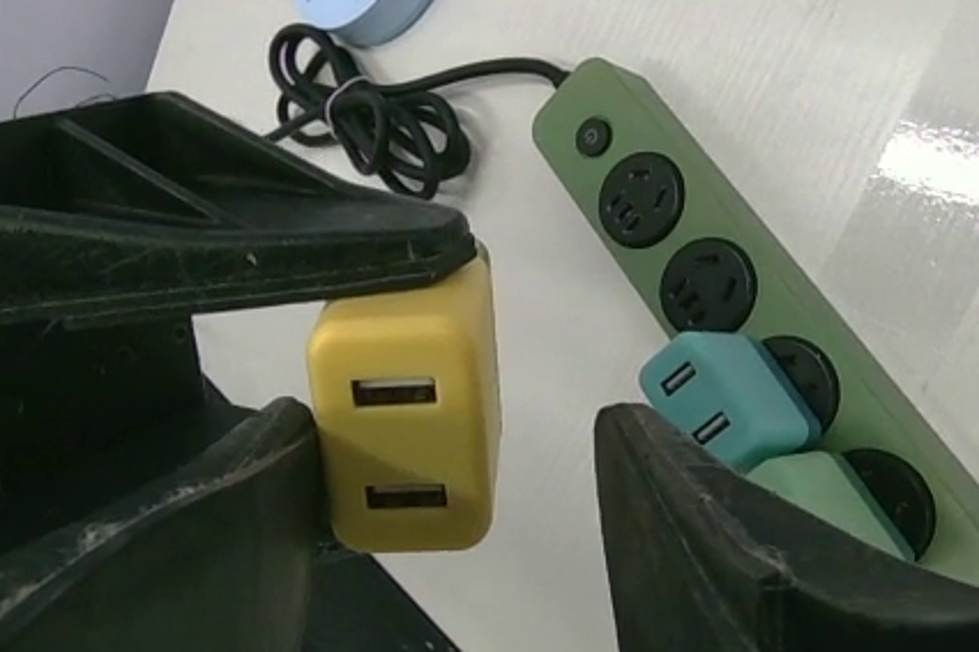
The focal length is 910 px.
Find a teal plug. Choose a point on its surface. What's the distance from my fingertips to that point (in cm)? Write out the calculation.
Where the fingertips would meet: pixel (460, 413), depth: about 14.9 cm
Teal plug: pixel (715, 385), depth: about 26.1 cm
Forward = object depth - fingertip depth = 26.1 - 14.9 = 11.2 cm
Right of the fingertips: about 7.1 cm
Down from the fingertips: about 0.6 cm
Total distance = sqrt(forward^2 + right^2 + down^2) = sqrt(11.2^2 + 7.1^2 + 0.6^2) = 13.3 cm
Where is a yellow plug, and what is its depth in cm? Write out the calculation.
Position in the image: (401, 365)
Edges: (397, 294), (414, 550)
Size in the image = sqrt((414 - 397)^2 + (550 - 294)^2) = 257 px
Real size: about 4.0 cm
Depth = focal length * real size / size in the image = 910 * 4.0 / 257 = 14.2 cm
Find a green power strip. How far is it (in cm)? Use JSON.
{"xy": [708, 270], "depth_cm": 31.7}
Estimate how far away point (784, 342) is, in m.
0.295
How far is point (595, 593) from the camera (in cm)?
36.7
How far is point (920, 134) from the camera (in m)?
0.303
